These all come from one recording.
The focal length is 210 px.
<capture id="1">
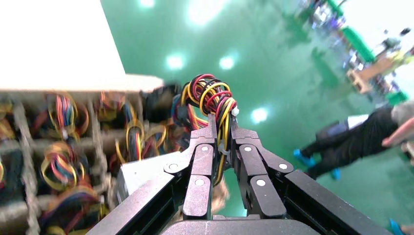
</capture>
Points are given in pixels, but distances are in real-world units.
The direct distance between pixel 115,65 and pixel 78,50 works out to 12.0 cm.
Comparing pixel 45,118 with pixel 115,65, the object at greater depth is pixel 115,65.
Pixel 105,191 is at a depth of 31.7 cm.
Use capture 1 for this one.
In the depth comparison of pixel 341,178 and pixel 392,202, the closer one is pixel 341,178.
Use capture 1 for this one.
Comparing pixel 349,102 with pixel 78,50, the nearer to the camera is pixel 78,50.
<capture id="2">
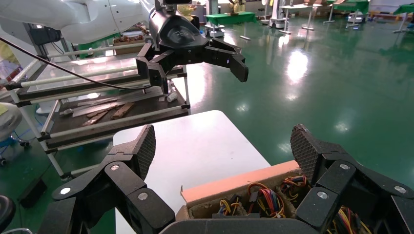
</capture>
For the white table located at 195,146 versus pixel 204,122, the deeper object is pixel 204,122.
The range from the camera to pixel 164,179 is 80.0 cm.
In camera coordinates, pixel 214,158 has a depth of 88.2 cm.
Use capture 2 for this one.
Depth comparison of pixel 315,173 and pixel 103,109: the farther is pixel 103,109.
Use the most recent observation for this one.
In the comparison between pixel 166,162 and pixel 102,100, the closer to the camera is pixel 166,162.
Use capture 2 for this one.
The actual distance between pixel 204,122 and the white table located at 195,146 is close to 19.3 cm.
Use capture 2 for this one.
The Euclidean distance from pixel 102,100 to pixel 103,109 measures 17.8 cm.
